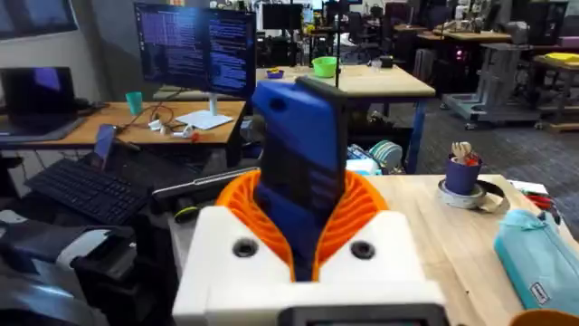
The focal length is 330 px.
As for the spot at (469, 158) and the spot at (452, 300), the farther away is the spot at (469, 158).
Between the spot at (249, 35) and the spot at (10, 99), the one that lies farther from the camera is the spot at (10, 99).
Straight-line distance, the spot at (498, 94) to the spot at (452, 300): 3.60 meters.
